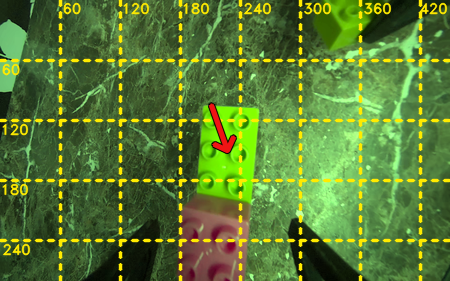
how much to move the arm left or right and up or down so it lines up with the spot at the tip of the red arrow Right 0.004 m, up 0.043 m.
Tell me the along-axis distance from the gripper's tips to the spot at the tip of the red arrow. Approx. 0.011 m.
